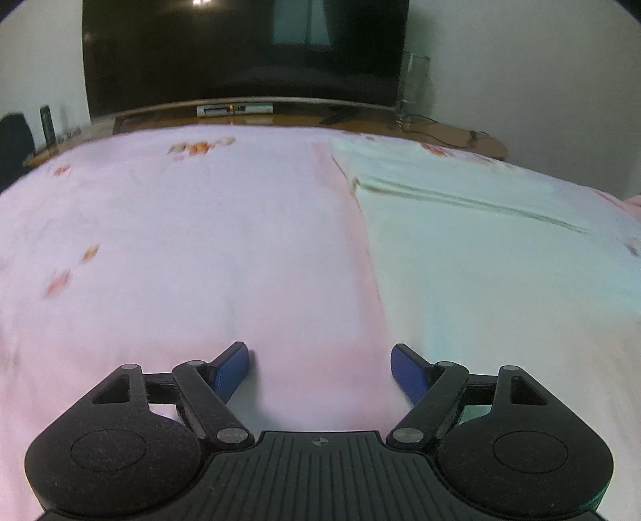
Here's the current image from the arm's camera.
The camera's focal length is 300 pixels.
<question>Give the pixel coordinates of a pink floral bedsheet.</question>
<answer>(180, 241)</answer>
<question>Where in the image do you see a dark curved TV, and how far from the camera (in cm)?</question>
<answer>(240, 52), 69.8 centimeters</answer>
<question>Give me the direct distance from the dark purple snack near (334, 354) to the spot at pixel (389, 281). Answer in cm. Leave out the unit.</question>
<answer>Not visible.</answer>
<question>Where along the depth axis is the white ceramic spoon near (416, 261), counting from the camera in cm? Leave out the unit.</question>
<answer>Not in view.</answer>
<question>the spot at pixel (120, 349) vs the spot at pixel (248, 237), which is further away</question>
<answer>spot at pixel (248, 237)</answer>
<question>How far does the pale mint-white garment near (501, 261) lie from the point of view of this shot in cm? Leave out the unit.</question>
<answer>19.3</answer>
